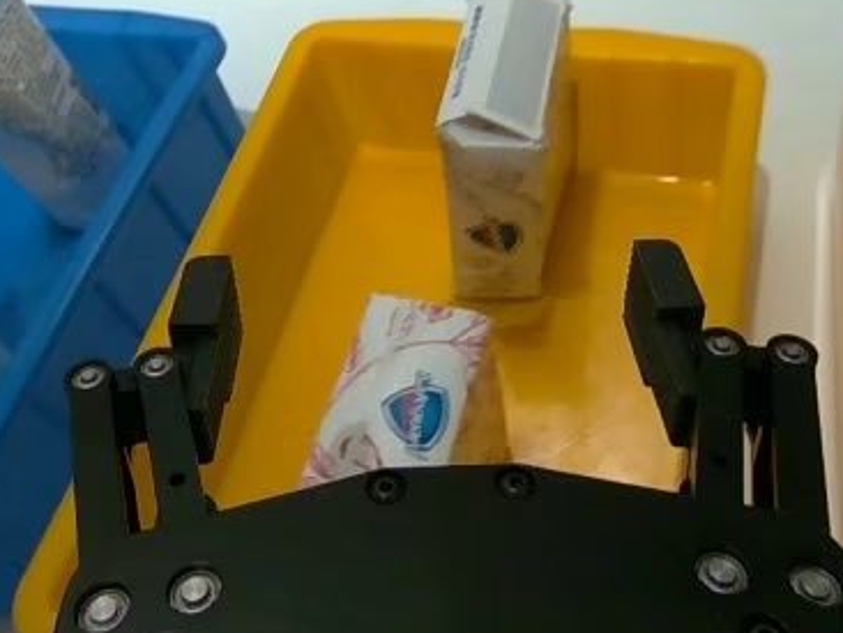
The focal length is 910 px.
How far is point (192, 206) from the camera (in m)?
0.389
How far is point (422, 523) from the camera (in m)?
0.114
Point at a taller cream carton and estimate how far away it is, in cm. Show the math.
Pixel: (500, 141)
Edge pixels: (439, 138), (554, 146)
Size in the image = √((554 − 439)² + (146 − 138)²) = 115 px
Physical size ≈ 3.5 cm
Depth = focal length × physical size / size in the image = 910 × 3.5 / 115 = 27.7 cm
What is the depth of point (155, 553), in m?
0.113
